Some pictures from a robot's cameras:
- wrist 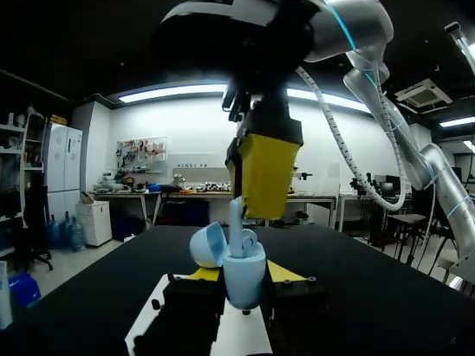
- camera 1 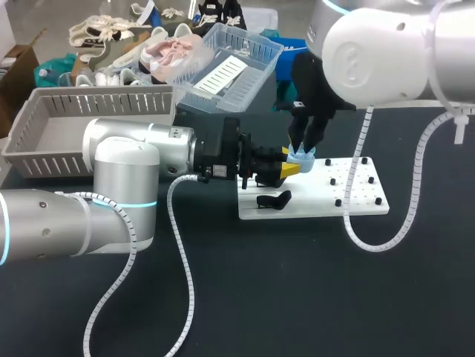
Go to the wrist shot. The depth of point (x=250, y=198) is 8.2 centimeters.
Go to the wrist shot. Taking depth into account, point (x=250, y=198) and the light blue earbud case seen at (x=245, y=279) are 4.5 centimeters apart.
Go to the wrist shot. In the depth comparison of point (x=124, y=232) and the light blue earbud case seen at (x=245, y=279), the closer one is the light blue earbud case seen at (x=245, y=279).
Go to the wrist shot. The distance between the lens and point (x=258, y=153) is 7.7 centimeters.
